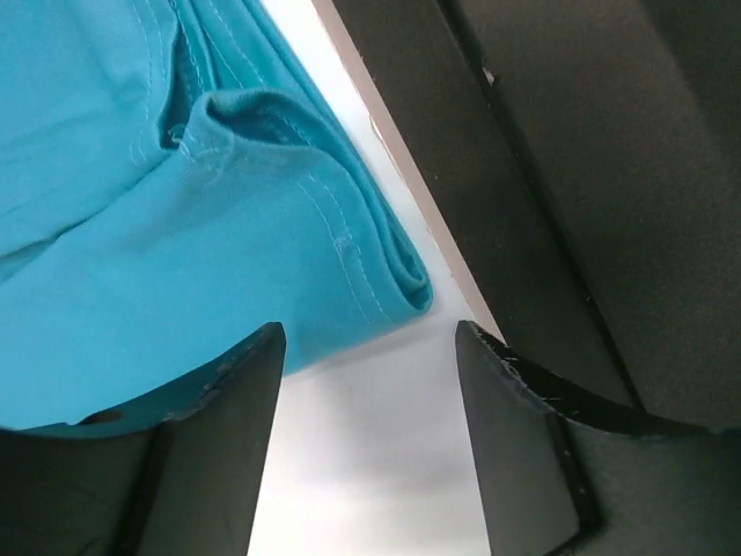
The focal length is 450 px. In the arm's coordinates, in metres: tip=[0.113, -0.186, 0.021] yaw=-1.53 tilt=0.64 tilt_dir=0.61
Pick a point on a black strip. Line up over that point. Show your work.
Black strip: at (556, 174)
Going straight down, the gripper lands at: (378, 325)
Offset right in the image ≈ 0.051 m
Offset up in the image ≈ 0.052 m
Image right, in the arm's axes = (cos(yaw), sin(yaw)) = (cos(-1.53), sin(-1.53)) = (0.041, -0.999)
Image up, in the arm's axes = (-sin(yaw), cos(yaw)) = (0.999, 0.041)
Move = offset right × image right + offset up × image up = 0.051 × (0.041, -0.999) + 0.052 × (0.999, 0.041) = (0.054, -0.049) m
New position = tip + move = (0.113, -0.186) + (0.054, -0.049) = (0.167, -0.235) m
Length of the move = √(0.054² + (-0.049)²) = 0.073 m
Lined up before the move (within 0.02 m)? 0.073 ≥ 0.02, so no
